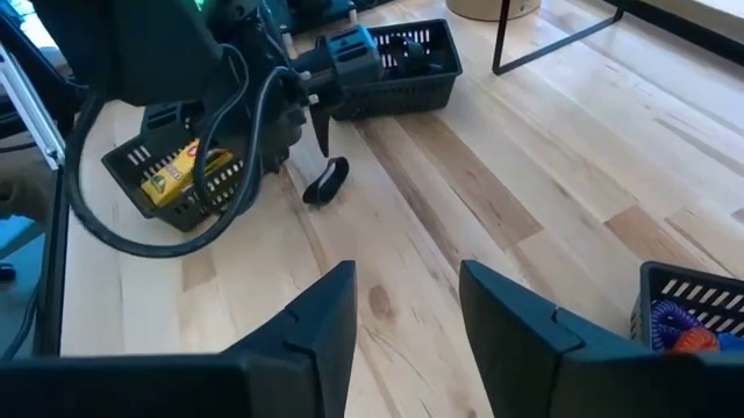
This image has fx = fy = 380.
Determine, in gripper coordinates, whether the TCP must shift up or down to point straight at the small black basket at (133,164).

Down.

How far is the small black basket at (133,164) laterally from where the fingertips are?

Left 24.7 cm.

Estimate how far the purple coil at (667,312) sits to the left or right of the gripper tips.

Right 17.3 cm.

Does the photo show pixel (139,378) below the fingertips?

Yes.

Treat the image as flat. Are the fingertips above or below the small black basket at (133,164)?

Below.

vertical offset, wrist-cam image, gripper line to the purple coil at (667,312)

Down 9.1 cm.

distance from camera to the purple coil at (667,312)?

23.8 cm.

